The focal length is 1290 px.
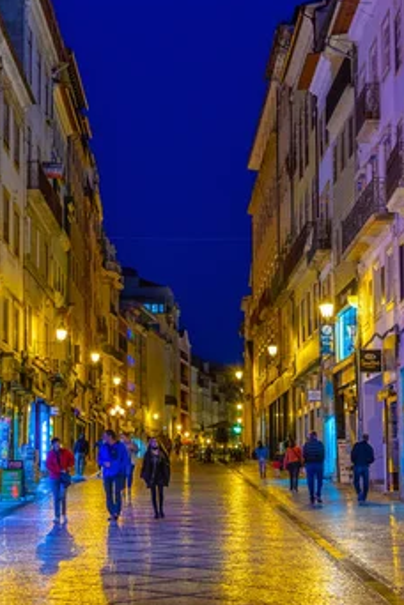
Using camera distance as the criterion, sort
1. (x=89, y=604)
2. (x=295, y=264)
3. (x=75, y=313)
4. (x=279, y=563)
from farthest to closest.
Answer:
(x=75, y=313) → (x=295, y=264) → (x=279, y=563) → (x=89, y=604)

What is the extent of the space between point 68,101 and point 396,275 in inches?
1289

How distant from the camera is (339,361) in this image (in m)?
43.9

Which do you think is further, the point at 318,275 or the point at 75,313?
the point at 75,313

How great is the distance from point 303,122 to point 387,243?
21786 millimetres

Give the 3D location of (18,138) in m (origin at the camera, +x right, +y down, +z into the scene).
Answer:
(-6.45, -5.76, 45.49)

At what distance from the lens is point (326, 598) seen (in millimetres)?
12721

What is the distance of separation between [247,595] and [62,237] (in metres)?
47.6

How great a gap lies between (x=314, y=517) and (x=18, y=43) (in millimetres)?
27090

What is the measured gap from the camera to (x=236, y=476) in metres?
53.6

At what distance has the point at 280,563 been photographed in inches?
641

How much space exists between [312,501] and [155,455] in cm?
524

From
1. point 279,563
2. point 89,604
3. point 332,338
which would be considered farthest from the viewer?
point 332,338

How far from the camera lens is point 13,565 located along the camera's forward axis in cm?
1637

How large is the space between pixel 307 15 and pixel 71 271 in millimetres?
22013

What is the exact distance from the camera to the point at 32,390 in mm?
46524

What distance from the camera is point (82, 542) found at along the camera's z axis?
65.7ft

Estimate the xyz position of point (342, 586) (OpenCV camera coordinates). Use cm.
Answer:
(152, 307, 1382)

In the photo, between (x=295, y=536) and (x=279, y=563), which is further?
(x=295, y=536)

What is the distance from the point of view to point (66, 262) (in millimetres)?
63954

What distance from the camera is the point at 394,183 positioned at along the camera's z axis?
3109cm

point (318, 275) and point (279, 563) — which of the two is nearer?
point (279, 563)

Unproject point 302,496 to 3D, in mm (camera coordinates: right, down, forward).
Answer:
(2697, 5226, 34588)
